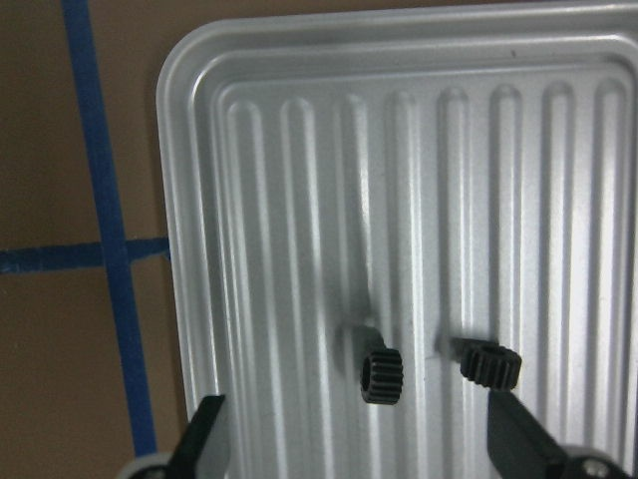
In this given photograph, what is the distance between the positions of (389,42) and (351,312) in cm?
10.5

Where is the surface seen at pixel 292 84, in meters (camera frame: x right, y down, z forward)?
(-0.011, -0.059, 0.176)

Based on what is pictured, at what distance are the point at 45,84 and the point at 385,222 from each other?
0.464ft

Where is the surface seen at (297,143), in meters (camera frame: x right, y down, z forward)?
(-0.009, -0.037, 0.179)

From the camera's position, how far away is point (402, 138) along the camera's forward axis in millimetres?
178

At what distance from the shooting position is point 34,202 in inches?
7.22

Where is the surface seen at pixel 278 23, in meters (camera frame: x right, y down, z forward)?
(-0.015, -0.078, 0.167)

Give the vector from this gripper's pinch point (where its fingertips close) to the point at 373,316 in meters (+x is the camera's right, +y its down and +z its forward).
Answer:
(0.009, -0.026, 0.029)

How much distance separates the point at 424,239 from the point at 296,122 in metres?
0.07

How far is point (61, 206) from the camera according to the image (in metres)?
0.18

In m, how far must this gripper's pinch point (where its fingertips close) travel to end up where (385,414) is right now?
0.04

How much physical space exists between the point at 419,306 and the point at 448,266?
0.065ft

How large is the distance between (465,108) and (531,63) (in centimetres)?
3.0

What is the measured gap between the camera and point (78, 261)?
0.19m

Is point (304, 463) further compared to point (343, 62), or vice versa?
point (304, 463)

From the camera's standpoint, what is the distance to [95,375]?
194 mm

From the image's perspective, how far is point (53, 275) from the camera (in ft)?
0.62

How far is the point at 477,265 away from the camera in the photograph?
0.18 metres

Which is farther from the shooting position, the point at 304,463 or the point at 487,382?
the point at 304,463

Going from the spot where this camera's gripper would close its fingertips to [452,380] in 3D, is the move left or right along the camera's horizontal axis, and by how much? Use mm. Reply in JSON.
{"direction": "right", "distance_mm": 43}

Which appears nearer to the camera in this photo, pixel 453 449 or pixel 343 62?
pixel 343 62

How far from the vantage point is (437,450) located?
0.646 ft

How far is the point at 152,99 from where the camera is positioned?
0.18m

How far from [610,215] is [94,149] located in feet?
0.67

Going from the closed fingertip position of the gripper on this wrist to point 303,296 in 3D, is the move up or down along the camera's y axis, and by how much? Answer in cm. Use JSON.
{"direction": "up", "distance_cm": 3.4}
